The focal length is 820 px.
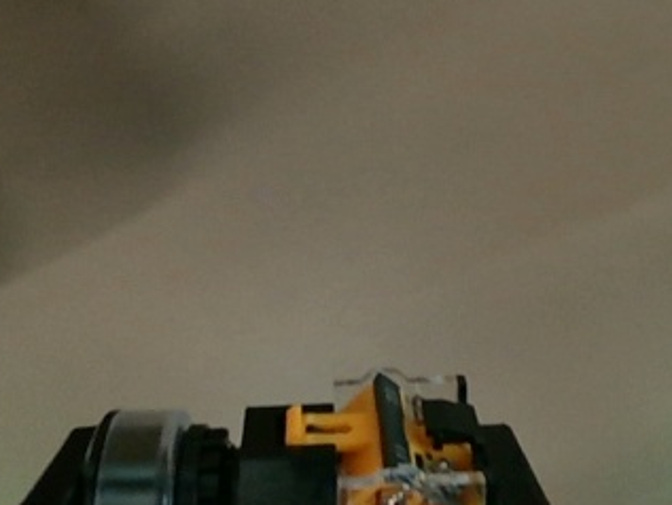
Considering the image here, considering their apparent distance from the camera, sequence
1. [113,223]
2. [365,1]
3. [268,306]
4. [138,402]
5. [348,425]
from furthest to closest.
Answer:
1. [138,402]
2. [268,306]
3. [113,223]
4. [365,1]
5. [348,425]

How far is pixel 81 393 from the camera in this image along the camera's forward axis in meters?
0.561

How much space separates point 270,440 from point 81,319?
38.8cm

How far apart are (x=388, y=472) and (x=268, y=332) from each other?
38.5 centimetres

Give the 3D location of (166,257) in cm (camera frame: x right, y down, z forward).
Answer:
(-9.5, 0.2, 46.7)

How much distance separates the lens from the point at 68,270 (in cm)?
47.3

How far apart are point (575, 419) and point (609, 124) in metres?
0.268

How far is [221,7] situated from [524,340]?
295 mm

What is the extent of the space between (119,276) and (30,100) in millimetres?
128

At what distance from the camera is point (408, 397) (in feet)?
0.504

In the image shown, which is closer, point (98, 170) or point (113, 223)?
point (98, 170)

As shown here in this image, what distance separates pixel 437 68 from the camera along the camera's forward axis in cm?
37.7

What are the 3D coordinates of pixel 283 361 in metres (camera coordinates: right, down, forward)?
(-0.034, 0.069, 0.539)

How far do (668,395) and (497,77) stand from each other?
30.8 cm

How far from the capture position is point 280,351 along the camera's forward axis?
0.531m

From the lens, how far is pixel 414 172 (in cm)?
42.3

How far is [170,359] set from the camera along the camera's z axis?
0.535 m

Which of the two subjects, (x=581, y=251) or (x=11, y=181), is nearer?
(x=11, y=181)

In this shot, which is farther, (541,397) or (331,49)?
(541,397)

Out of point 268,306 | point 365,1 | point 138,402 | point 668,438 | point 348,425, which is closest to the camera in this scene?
point 348,425

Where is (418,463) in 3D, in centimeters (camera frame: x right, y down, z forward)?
(1.4, 3.4, 13.9)

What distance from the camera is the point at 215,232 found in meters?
0.454

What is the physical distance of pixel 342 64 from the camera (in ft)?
1.230
